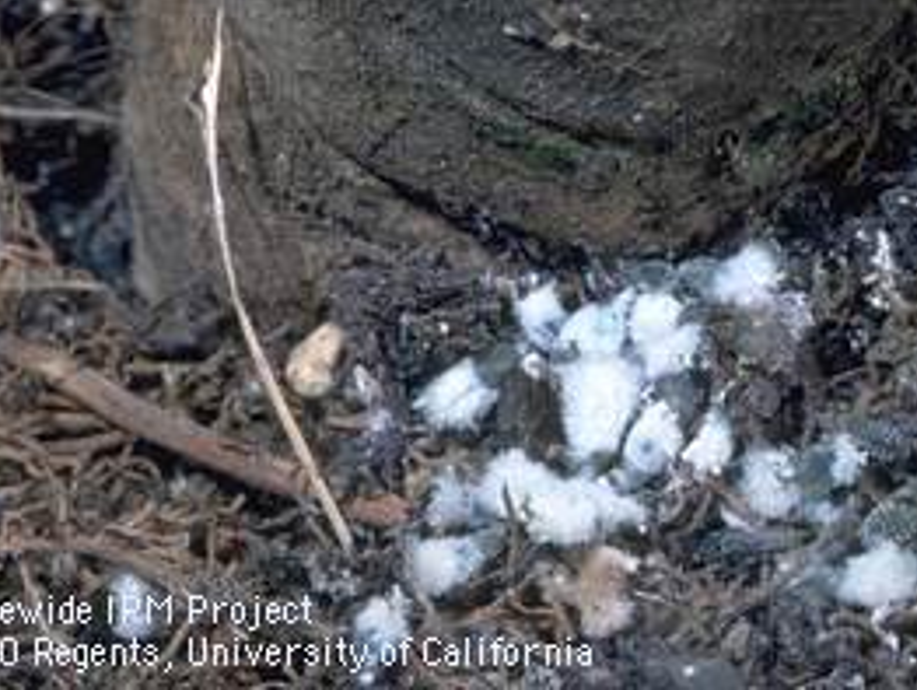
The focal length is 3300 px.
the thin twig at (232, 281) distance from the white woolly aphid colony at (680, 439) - 57 mm
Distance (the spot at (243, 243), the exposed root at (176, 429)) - 23 mm
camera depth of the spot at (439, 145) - 368 mm
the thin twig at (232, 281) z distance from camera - 390 mm
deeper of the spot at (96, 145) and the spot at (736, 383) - the spot at (96, 145)
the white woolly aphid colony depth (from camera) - 376 mm
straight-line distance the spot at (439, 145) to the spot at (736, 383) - 44 mm
